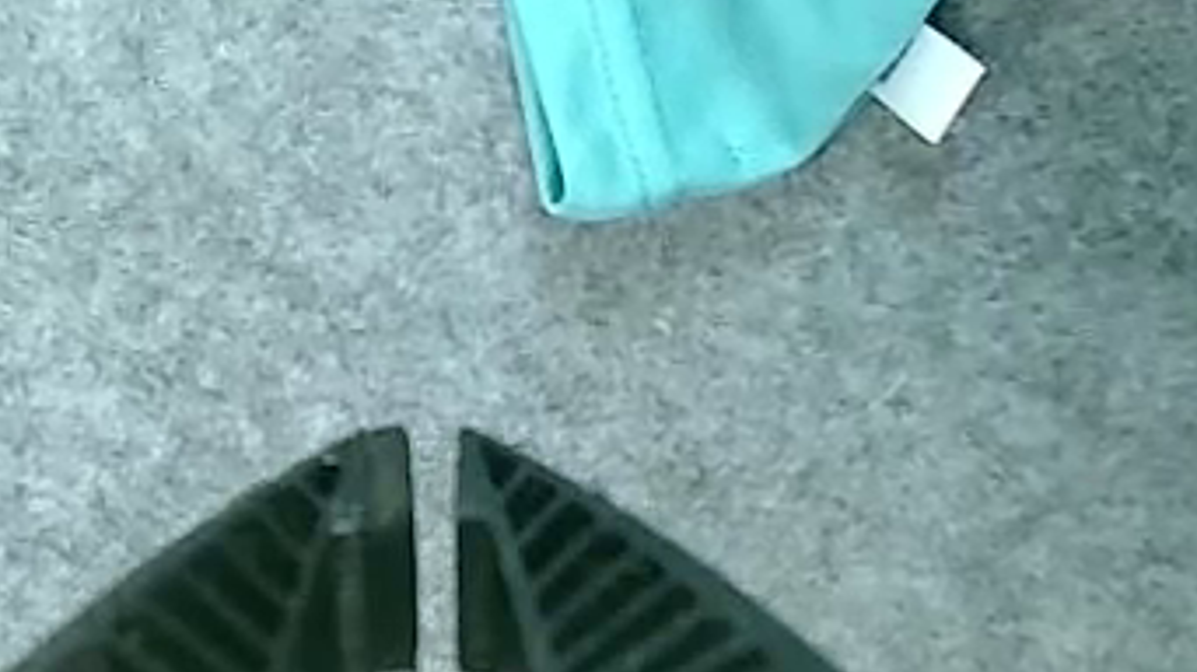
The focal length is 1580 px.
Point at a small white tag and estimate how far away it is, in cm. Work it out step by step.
Position in the image: (936, 78)
Edges: (903, 119), (957, 46)
Apparent span = √((957 − 903)² + (119 − 46)²) = 91 px
True span ≈ 1.3 cm
Distance = focal length × true span / apparent span = 1580 × 1.3 / 91 = 22.6 cm
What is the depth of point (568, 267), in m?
0.259
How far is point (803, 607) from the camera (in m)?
0.260
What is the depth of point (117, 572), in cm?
27.8
